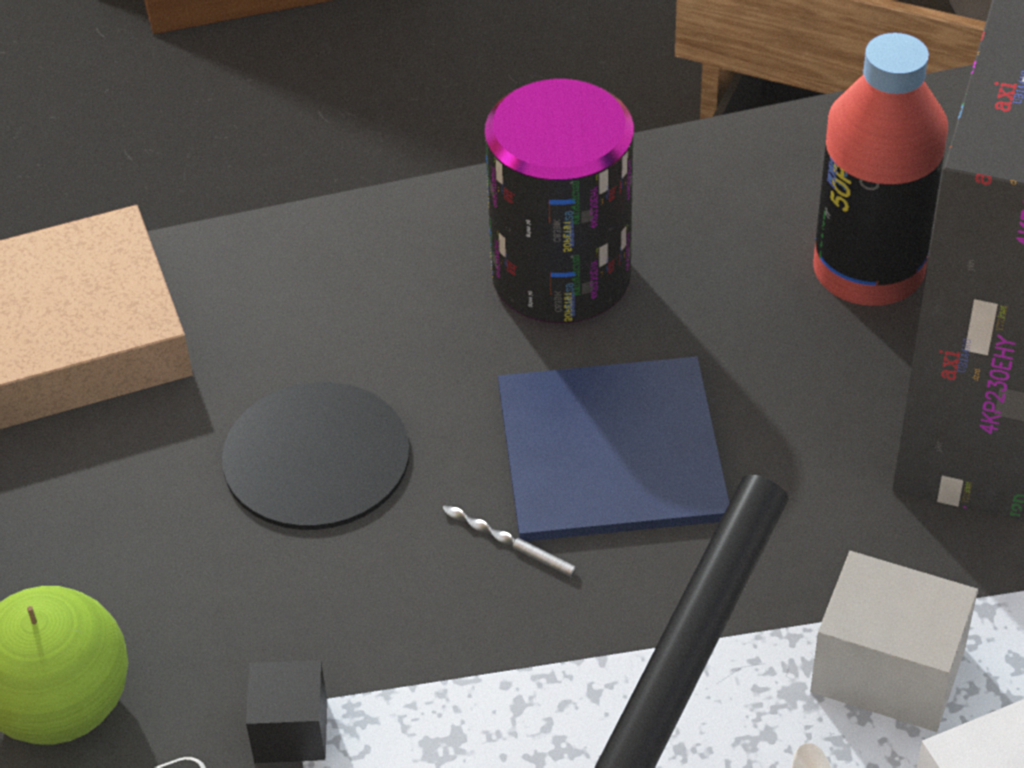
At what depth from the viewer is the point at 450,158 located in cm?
233.2

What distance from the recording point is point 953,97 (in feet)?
4.19

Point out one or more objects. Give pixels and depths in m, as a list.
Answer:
- can (560, 199): 1.096 m
- block (892, 640): 0.971 m

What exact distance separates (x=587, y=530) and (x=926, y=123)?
0.853 ft

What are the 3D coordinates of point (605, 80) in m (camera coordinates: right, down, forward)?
(0.101, -0.328, 2.408)

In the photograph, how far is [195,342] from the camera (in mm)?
1165

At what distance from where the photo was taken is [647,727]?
879mm

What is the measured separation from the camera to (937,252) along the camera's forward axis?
0.96 m

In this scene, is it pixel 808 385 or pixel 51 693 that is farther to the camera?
pixel 808 385

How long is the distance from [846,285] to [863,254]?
0.03 m

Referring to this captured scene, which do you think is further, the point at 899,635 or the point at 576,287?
the point at 576,287

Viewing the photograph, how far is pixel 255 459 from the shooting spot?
1.10 m

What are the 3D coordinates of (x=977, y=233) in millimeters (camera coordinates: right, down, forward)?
(198, -64, 947)

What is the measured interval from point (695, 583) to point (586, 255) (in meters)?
0.26

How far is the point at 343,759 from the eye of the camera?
3.256 feet

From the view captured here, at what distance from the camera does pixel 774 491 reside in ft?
3.05

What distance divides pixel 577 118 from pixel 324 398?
0.19m

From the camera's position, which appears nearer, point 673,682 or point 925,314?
point 673,682
